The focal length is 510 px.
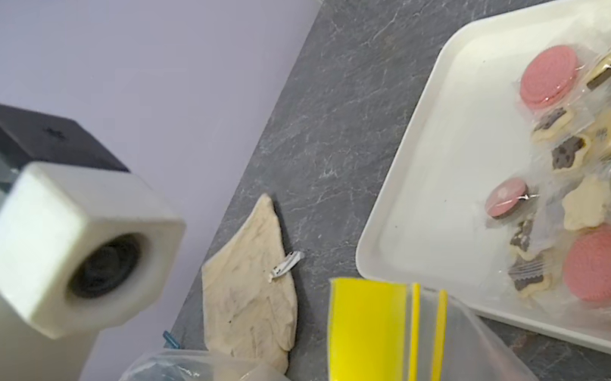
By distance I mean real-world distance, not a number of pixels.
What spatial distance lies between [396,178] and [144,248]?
337mm

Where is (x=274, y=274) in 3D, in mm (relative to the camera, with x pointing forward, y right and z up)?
(524, -28, -81)

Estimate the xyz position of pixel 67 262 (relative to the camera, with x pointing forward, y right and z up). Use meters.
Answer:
(0.100, -0.042, -0.013)

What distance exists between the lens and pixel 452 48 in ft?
1.49

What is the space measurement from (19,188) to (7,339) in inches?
1.38

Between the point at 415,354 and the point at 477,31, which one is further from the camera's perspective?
the point at 477,31

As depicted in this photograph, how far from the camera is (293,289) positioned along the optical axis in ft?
1.60

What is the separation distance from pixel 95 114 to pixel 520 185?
55.1cm

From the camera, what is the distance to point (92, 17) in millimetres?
709

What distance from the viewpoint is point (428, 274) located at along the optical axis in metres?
0.36

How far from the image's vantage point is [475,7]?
494 mm

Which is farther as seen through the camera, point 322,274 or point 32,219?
point 322,274

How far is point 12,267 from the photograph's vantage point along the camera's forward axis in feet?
0.34

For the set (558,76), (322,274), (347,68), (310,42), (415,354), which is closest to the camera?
(415,354)

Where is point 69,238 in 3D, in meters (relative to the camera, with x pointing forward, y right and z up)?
(0.099, -0.042, -0.009)

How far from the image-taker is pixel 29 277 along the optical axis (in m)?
0.10

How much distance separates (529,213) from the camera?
0.31 meters

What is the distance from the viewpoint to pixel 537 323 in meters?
0.26

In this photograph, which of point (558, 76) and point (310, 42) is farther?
point (310, 42)

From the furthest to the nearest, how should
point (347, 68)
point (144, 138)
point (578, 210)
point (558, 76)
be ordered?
point (144, 138) > point (347, 68) > point (558, 76) > point (578, 210)

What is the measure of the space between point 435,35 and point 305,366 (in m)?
0.33

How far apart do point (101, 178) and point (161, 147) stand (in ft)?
2.08

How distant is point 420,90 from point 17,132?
1.403 feet
